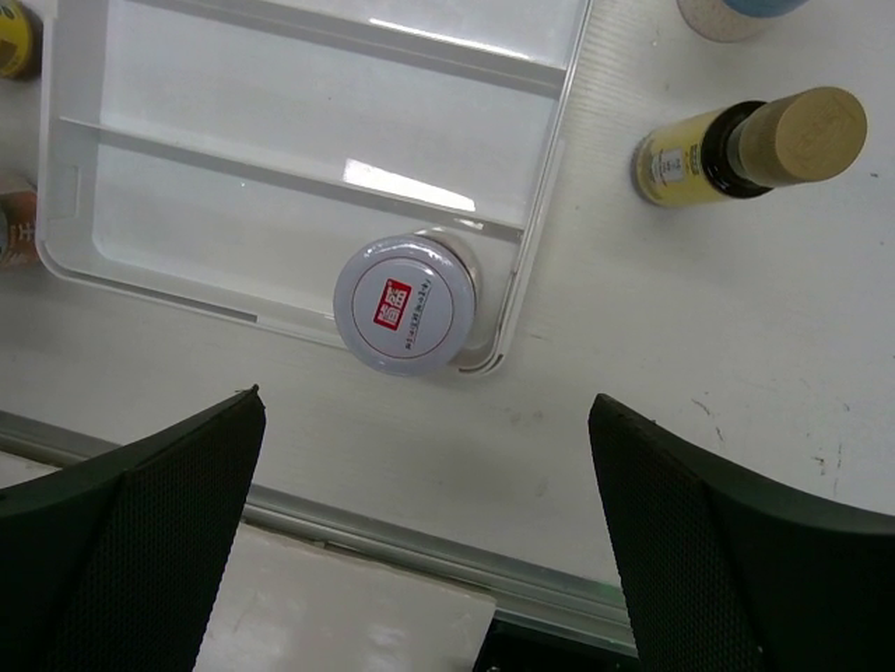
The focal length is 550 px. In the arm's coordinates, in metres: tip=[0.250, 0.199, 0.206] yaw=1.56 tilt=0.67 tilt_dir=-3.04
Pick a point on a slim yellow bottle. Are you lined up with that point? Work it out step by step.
Slim yellow bottle: at (744, 150)
Where the gripper would land if lowered vertically: (451, 336)
Gap right in the image ~ 0.103 m
Gap up in the image ~ 0.074 m
Image right, in the arm's axes = (cos(yaw), sin(yaw)) = (cos(1.56), sin(1.56)) = (0.011, 1.000)
Image up, in the arm's axes = (-sin(yaw), cos(yaw)) = (-1.000, 0.011)
Move = gap right * image right + gap up * image up = 0.103 * (0.011, 1.000) + 0.074 * (-1.000, 0.011) = (-0.073, 0.104) m
Target = tip + move = (0.250, 0.199) + (-0.073, 0.104) = (0.177, 0.303) m
Length of the move = sqrt((-0.073)**2 + 0.104**2) = 0.127 m
Lined up (within 0.02 m)? 0.127 >= 0.02, so no
